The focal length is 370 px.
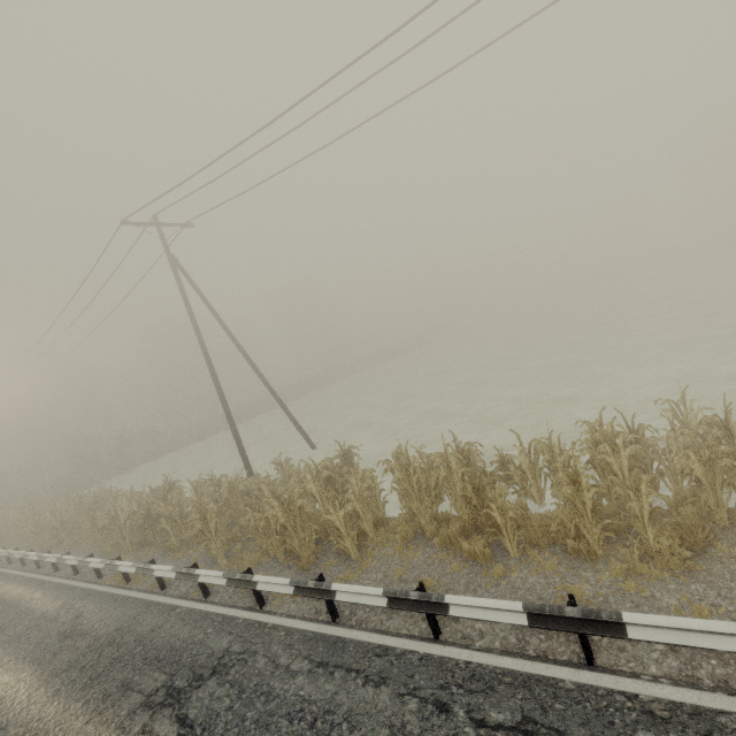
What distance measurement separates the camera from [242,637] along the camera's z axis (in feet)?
22.1

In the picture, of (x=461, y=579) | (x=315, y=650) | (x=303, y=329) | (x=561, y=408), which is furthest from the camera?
(x=303, y=329)

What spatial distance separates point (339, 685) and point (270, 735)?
981mm

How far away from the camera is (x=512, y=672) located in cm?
451

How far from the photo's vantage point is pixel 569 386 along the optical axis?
54.1 ft

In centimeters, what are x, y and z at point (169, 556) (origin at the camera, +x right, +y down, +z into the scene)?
(-641, 608, 1190)

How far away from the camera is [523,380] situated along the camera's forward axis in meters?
20.2

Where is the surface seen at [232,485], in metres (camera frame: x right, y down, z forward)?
(-4.57, 3.99, 12.45)

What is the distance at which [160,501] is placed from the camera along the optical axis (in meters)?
12.4

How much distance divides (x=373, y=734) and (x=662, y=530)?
4.88 meters

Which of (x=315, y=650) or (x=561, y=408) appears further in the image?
(x=561, y=408)

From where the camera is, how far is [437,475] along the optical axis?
9547 millimetres

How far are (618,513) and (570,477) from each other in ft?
6.67

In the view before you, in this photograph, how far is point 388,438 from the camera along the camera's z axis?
1820cm

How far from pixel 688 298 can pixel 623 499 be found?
89.5ft

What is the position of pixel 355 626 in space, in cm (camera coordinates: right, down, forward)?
(-20, 436, 622)

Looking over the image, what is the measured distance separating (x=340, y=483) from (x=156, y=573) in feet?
17.0

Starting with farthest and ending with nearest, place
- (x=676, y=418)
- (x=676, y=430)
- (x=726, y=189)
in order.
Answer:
1. (x=726, y=189)
2. (x=676, y=418)
3. (x=676, y=430)

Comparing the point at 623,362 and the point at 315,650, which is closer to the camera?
the point at 315,650

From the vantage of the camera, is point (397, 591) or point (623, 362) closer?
point (397, 591)

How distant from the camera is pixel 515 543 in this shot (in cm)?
650

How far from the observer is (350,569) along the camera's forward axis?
7.91 metres
